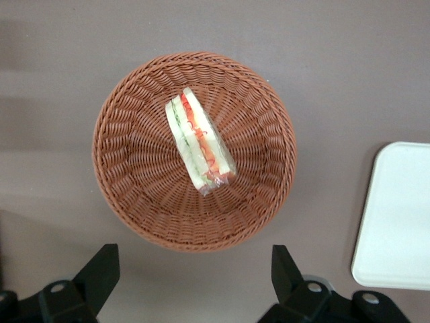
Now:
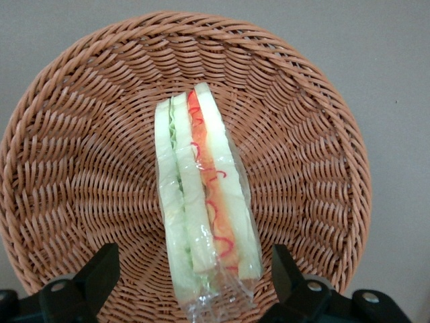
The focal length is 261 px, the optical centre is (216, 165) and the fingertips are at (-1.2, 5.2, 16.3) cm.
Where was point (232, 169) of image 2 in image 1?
[209, 129]
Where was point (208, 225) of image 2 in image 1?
[203, 156]
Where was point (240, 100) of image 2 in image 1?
[211, 90]
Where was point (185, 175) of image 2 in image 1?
[188, 137]
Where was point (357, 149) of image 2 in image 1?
[278, 104]
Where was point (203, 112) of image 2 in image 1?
[190, 104]
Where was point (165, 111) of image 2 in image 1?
[170, 108]
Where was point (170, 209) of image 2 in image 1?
[184, 154]
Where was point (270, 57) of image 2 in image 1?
[217, 66]
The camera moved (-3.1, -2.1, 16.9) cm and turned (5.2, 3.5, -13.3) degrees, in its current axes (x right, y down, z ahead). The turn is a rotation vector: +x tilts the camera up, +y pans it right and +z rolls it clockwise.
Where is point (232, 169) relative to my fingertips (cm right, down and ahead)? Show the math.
In image 1: (209, 129)
Lens distortion: small
With the camera's turn undone = (209, 129) rotated by (-5.2, -3.5, 13.3) degrees = (199, 150)
Parallax in x = 199 - 232 = -33 px
Pixels from centre = 199 - 216 = -17 px
Depth = (focal length * move right - pixels from centre * move ahead) / parallax = (261 * (-3.1) - (-17) * 16.9) / (-33) = (-809.1 - (-287.3)) / (-33) = -521.8 / (-33) = 15.8 cm
Right of the camera = (x - centre x) * depth / focal length = (232 - 216) * 15.8 / 261 = 1.0 cm
Down from the camera = (y - centre y) * depth / focal length = (169 - 165) * 15.8 / 261 = 0.2 cm
From the fingertips = (right, down, depth) - fingertips = (1.0, 0.2, 15.8) - (-1.2, 5.2, 16.3) = (2.2, -5.0, -0.5) cm
Between the fingers? no
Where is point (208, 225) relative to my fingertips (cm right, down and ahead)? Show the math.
In image 1: (203, 156)
Lens distortion: small
With the camera's turn undone = (203, 156) rotated by (-5.2, -3.5, 13.3) degrees = (187, 175)
Parallax in y = 175 - 225 = -50 px
Pixels from centre = 175 - 165 = 10 px
Depth = (focal length * move down - pixels from centre * move ahead) / parallax = (261 * (-2.1) - 10 * 16.9) / (-50) = (-548.1 - 169) / (-50) = -717.1 / (-50) = 14.3 cm
Right of the camera = (x - centre x) * depth / focal length = (208 - 216) * 14.3 / 261 = -0.4 cm
Down from the camera = (y - centre y) * depth / focal length = (225 - 165) * 14.3 / 261 = 3.3 cm
From the fingertips = (right, down, depth) - fingertips = (-0.4, 3.3, 14.3) - (-1.2, 5.2, 16.3) = (0.8, -1.9, -2.0) cm
Between the fingers? no
